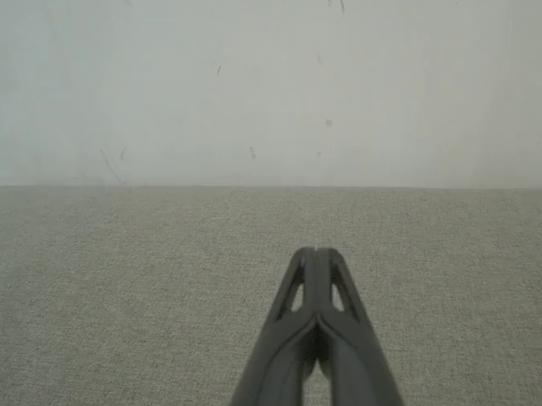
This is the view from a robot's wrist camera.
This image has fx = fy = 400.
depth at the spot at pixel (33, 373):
28.2 cm
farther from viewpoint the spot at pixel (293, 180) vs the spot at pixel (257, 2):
the spot at pixel (293, 180)
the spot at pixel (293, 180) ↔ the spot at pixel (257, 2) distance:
26.1 cm
